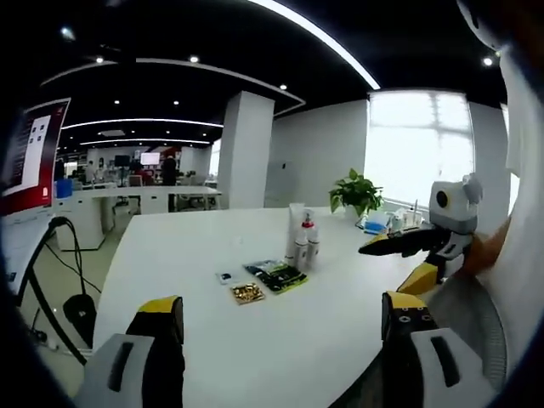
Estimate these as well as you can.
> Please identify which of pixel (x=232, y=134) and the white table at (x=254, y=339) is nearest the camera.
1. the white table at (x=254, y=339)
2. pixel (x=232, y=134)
1
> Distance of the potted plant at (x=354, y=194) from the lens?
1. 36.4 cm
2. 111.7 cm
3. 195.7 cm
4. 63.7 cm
2
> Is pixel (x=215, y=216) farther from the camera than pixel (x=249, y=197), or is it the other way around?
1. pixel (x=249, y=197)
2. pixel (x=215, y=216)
1
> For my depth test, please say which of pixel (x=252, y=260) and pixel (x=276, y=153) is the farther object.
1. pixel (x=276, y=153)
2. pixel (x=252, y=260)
1
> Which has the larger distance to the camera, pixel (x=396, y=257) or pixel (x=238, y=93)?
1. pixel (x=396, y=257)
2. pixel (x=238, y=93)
2
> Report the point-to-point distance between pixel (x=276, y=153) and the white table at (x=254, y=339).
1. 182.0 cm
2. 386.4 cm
2
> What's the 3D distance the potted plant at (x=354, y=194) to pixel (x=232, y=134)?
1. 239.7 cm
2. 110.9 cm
1
